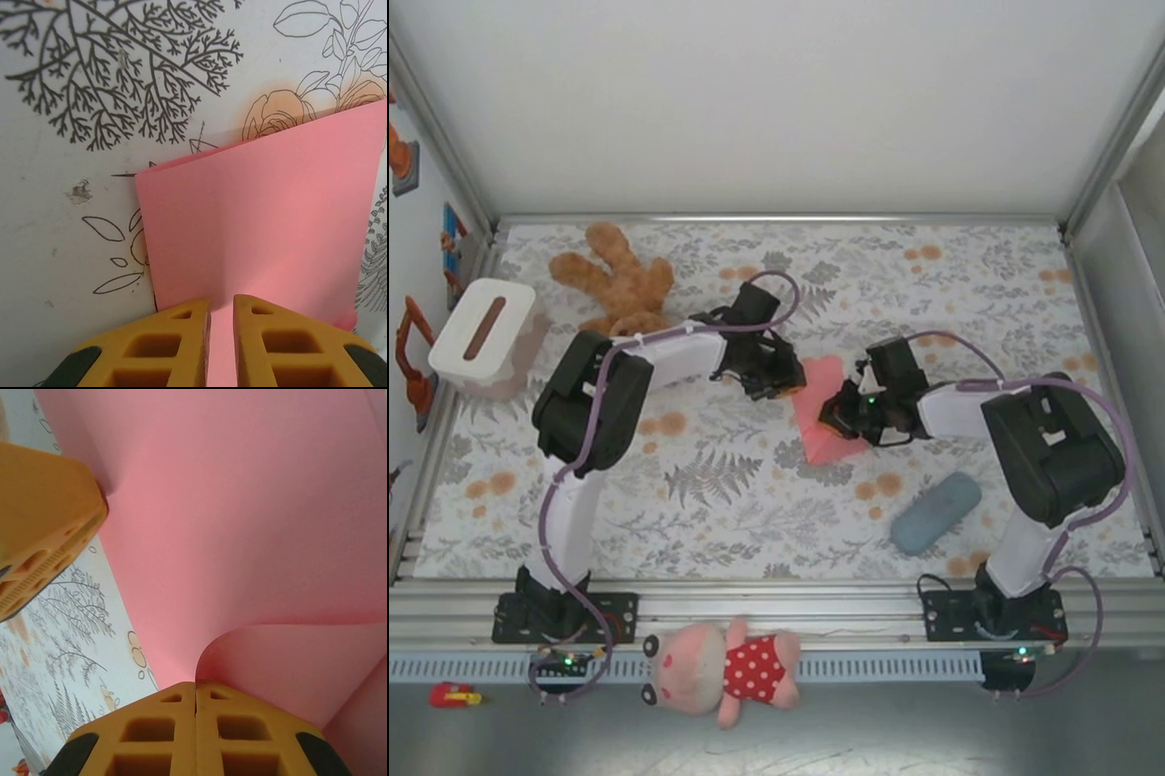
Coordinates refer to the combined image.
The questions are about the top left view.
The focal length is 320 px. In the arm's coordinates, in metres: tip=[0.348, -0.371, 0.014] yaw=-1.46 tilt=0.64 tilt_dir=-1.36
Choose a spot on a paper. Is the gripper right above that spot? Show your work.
Paper: at (267, 210)
Spot straight below the gripper: (218, 308)
Error right in the image ≈ 0.018 m
Error up in the image ≈ 0.027 m
Image right, in the arm's axes = (cos(yaw), sin(yaw)) = (cos(-1.46), sin(-1.46)) = (0.111, -0.994)
Image up, in the arm's axes = (-sin(yaw), cos(yaw)) = (0.994, 0.111)
Move = error right × image right + error up × image up = 0.018 × (0.111, -0.994) + 0.027 × (0.994, 0.111) = (0.029, -0.015) m
Goal = tip + move = (0.348, -0.371) + (0.029, -0.015) = (0.377, -0.386) m
Distance to move = √(0.029² + (-0.015)²) = 0.033 m
Lined up (within 0.02 m)? 0.033 ≥ 0.02, so no
